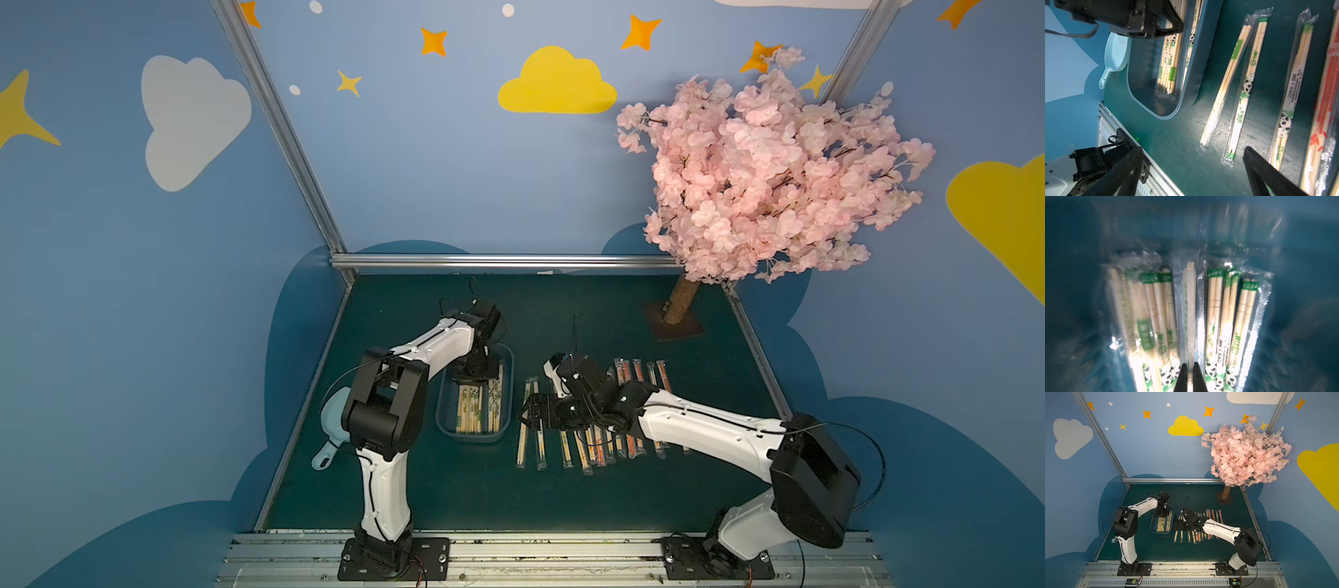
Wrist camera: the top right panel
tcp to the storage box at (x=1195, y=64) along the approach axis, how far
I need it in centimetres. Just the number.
9.0
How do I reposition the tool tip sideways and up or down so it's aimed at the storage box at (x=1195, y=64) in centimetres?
right 0.6, up 5.4
